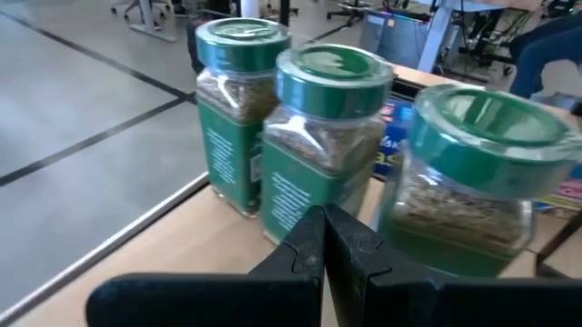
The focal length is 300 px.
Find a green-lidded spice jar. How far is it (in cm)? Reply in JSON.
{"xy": [324, 125], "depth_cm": 11.1}
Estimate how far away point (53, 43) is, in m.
2.77
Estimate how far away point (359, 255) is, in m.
0.07
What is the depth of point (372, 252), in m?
0.07
